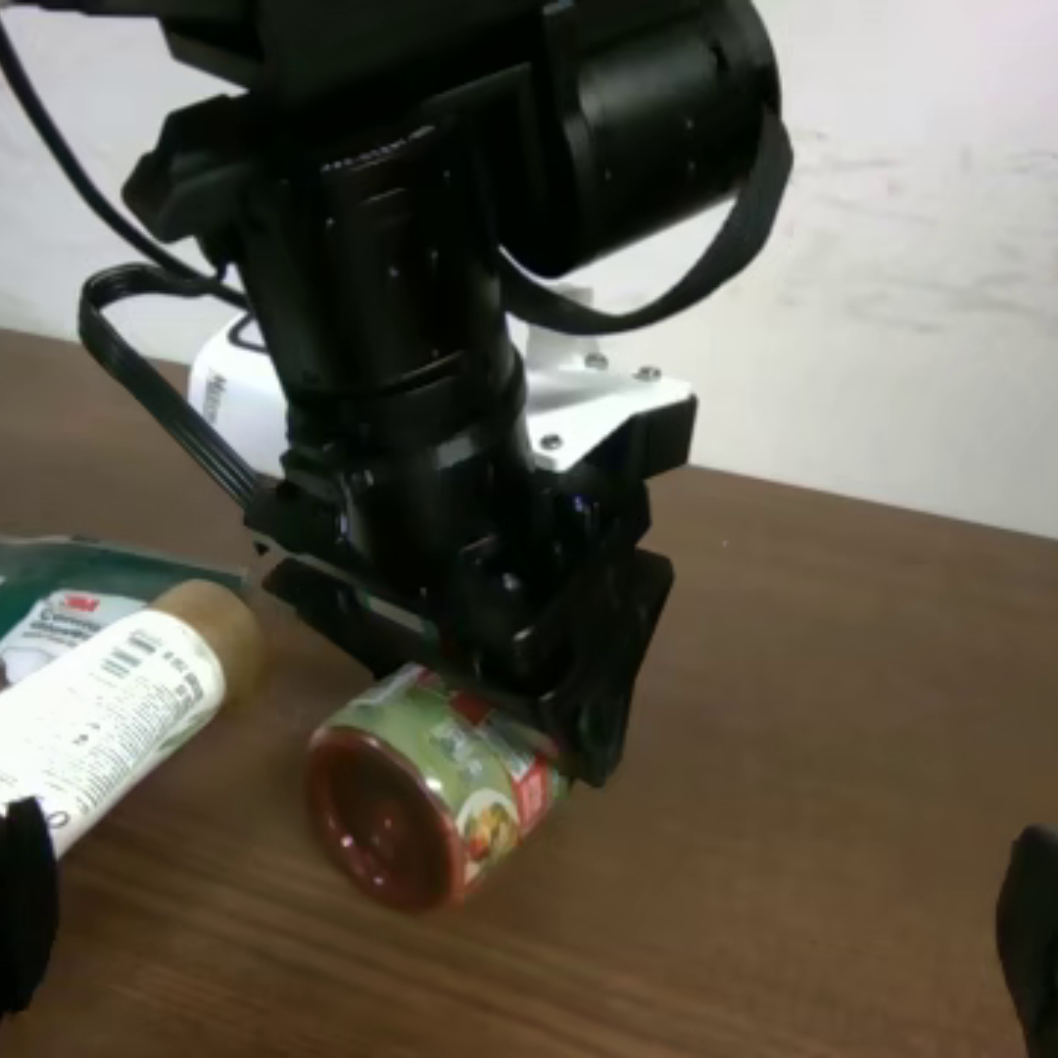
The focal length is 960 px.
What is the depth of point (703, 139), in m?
0.21
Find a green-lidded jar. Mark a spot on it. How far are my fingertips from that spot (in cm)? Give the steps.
Where the fingertips would meet: at (500, 875), depth ≈ 9.5 cm
Green-lidded jar: at (436, 780), depth ≈ 25.9 cm
Ahead = object depth − fingertip depth = 25.9 − 9.5 = 16.4 cm
Right of the fingertips ≈ -1.8 cm
Down from the fingertips ≈ 3.4 cm
Straight-line distance = √(ahead² + right² + down²) = √(16.4² + (-1.8)² + 3.4²) = 16.8 cm
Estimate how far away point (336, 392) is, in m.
0.21
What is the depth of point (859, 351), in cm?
57.2
